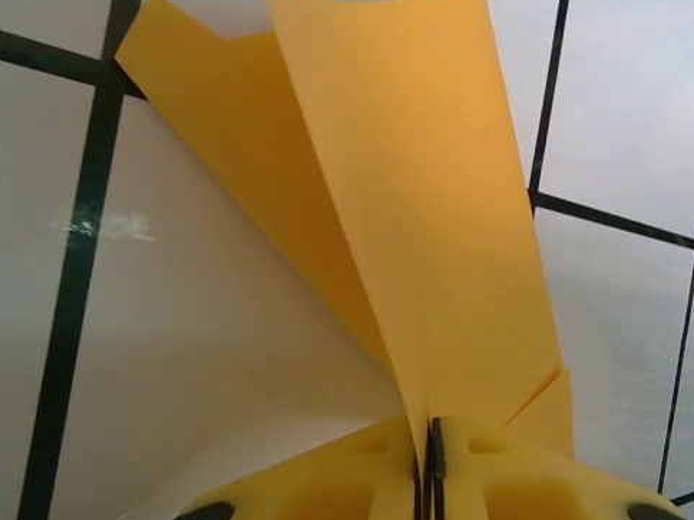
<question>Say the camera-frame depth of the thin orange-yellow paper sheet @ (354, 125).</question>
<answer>10.5 centimetres</answer>
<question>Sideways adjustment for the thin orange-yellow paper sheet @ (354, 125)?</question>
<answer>left: 1.4 centimetres</answer>
